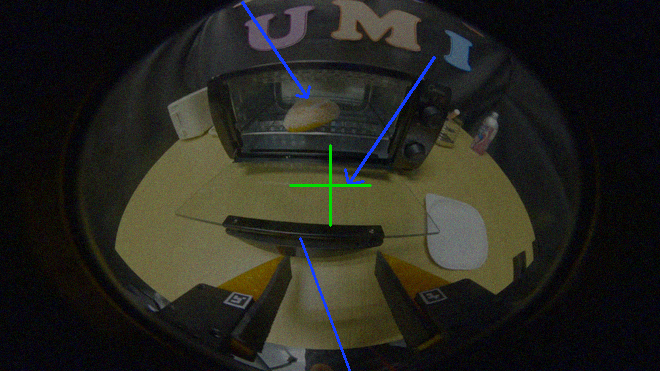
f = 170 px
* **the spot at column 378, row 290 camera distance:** 0.161 m
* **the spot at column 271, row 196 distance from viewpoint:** 0.241 m
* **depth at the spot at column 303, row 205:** 0.235 m
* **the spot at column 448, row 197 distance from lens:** 0.270 m
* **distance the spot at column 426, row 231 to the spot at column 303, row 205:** 0.186 m
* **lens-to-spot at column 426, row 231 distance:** 0.218 m
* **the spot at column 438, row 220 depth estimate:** 0.229 m
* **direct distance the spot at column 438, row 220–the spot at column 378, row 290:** 0.155 m
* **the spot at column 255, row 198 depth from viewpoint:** 0.236 m
